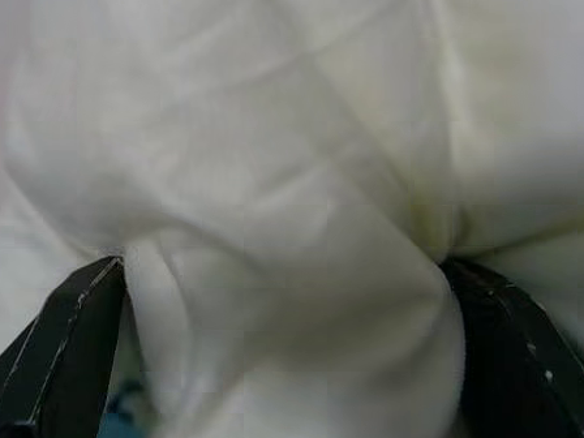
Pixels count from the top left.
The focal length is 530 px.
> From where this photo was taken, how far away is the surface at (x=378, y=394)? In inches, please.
The depth is 3.3 inches.
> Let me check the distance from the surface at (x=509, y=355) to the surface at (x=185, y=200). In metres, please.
I get 0.053 metres.
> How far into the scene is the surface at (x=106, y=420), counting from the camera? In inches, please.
Approximately 3.8 inches.
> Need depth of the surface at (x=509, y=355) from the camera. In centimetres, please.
Maybe 8.1 centimetres.
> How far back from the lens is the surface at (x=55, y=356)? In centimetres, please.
That's 7.3 centimetres.
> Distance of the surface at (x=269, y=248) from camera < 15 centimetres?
yep
